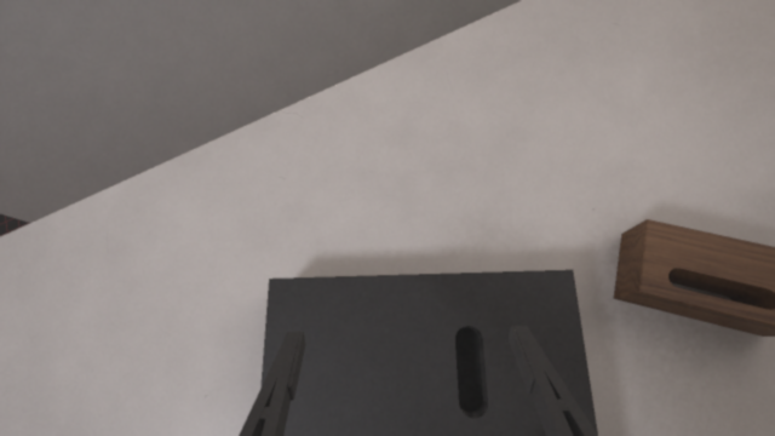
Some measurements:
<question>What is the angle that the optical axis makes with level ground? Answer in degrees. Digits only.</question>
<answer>72</answer>
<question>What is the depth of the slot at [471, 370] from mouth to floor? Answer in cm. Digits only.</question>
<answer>1.7</answer>
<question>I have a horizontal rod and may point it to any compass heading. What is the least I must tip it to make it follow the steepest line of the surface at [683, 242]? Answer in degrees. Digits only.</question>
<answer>0</answer>
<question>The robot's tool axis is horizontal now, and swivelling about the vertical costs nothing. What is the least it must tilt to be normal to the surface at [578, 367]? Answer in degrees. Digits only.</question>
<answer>90</answer>
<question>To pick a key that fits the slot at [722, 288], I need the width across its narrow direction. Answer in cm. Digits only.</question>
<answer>0.9</answer>
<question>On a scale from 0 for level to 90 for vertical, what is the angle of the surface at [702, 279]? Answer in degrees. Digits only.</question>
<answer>88</answer>
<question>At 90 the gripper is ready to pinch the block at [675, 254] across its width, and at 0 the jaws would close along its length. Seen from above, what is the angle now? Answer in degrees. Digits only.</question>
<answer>17</answer>
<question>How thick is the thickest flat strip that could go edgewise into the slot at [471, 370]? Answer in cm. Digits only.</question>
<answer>1.2</answer>
